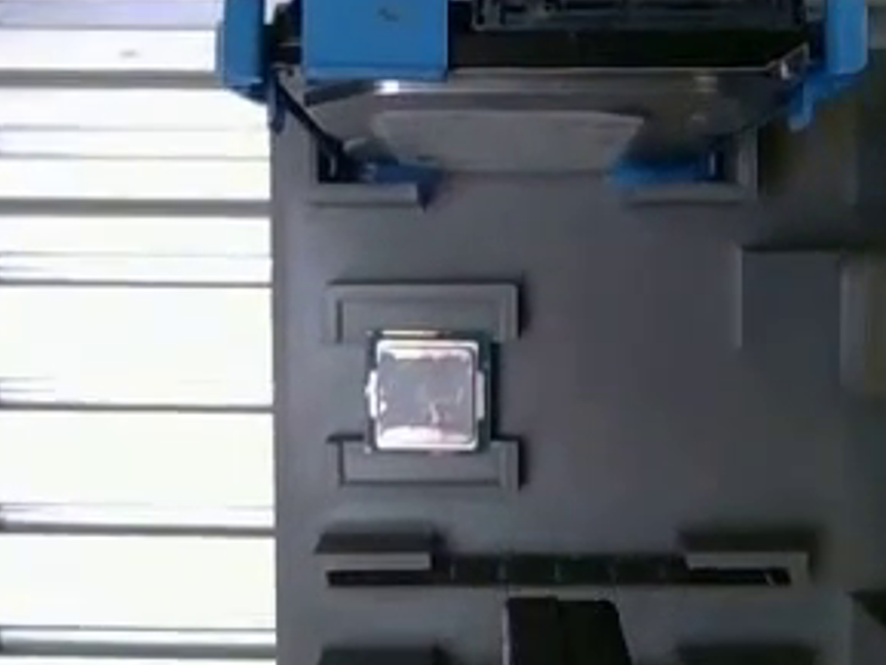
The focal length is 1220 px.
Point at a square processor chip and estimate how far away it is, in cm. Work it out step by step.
Location: (427, 378)
Edge pixels: (366, 393), (485, 393)
Size in pixels = 485 − 366 = 119 px
Actual size ≈ 3.5 cm
Depth = focal length × actual size ÷ size in pixels = 1220 × 3.5 ÷ 119 = 35.9 cm
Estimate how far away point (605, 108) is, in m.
0.245
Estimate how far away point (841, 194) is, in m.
0.369
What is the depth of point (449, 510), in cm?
37.1
